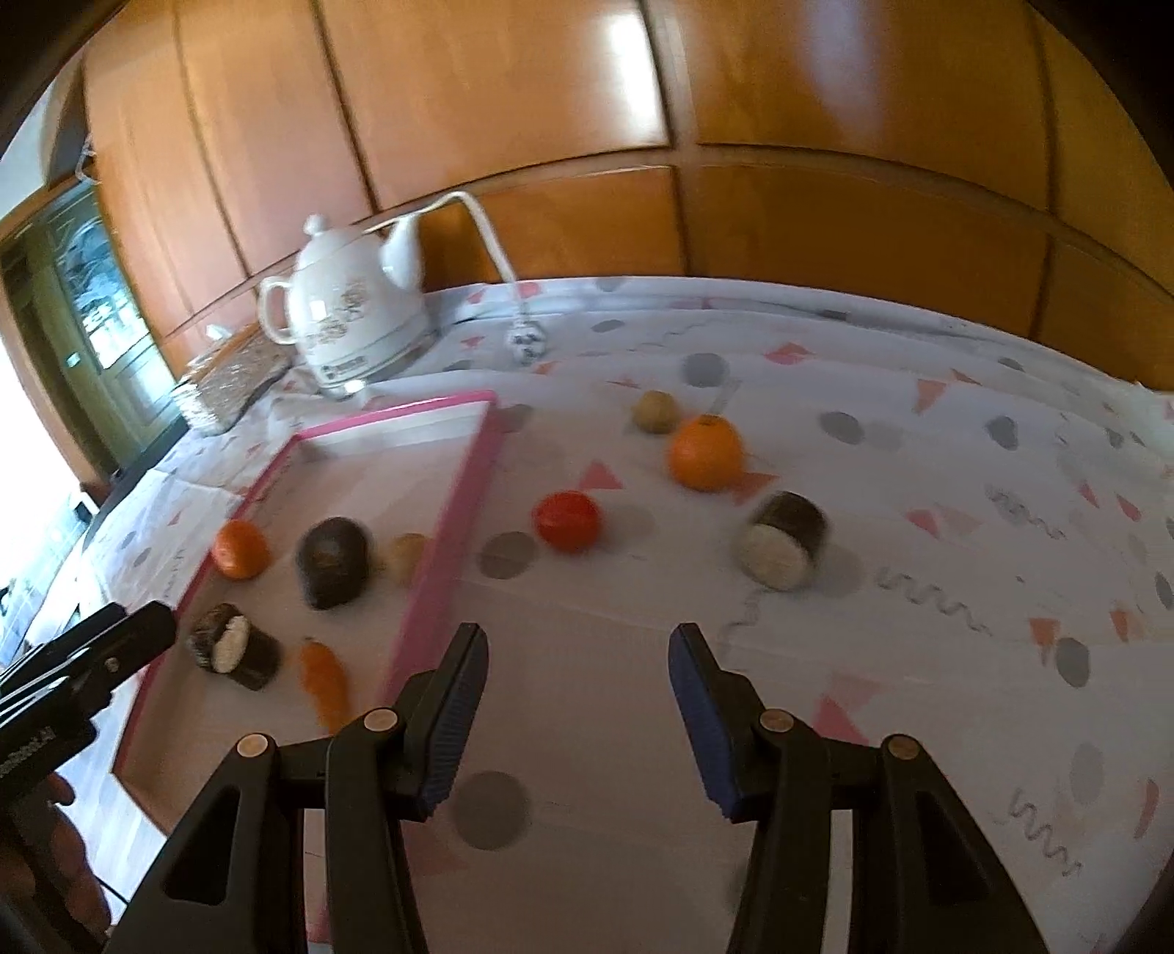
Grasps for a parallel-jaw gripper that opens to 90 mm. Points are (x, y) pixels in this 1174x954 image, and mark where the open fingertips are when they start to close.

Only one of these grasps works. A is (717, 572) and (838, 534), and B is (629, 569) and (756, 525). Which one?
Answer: A

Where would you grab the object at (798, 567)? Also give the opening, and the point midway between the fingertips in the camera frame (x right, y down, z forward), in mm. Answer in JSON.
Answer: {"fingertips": [[732, 528], [836, 577]], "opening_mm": 53, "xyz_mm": [91, 18, 184]}

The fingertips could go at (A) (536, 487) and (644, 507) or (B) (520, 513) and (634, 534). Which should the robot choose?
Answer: B

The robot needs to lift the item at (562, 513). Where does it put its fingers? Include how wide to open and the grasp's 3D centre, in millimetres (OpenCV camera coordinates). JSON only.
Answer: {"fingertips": [[528, 496], [618, 577]], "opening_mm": 72, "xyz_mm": [-4, 10, 215]}

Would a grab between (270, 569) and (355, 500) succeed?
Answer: No

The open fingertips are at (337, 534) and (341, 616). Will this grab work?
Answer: Yes

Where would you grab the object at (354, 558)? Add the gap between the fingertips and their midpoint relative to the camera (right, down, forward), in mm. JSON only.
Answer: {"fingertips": [[293, 613], [387, 531]], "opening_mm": 71, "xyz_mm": [-127, 32, 217]}

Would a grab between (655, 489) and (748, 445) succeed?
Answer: Yes

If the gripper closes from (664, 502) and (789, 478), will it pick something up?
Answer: No

